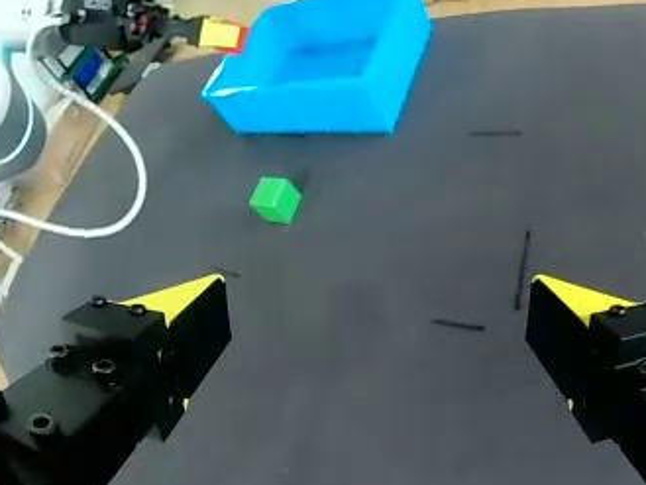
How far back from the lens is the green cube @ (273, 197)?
approximately 369 mm
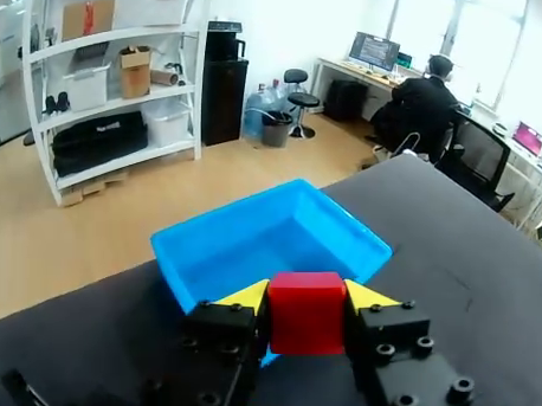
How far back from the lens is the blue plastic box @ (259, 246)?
approximately 340 mm
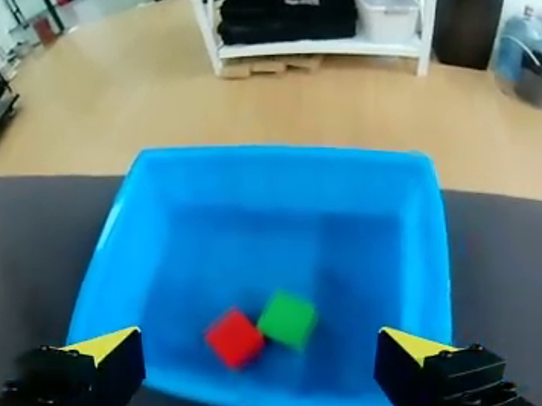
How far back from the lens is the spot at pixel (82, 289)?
approximately 187 mm
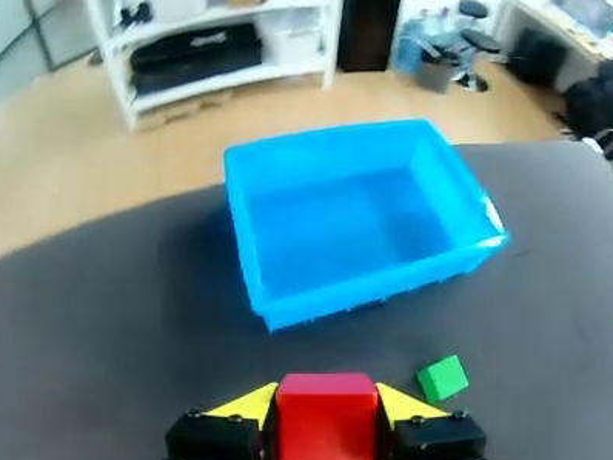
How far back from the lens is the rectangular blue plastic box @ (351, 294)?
approximately 241 mm
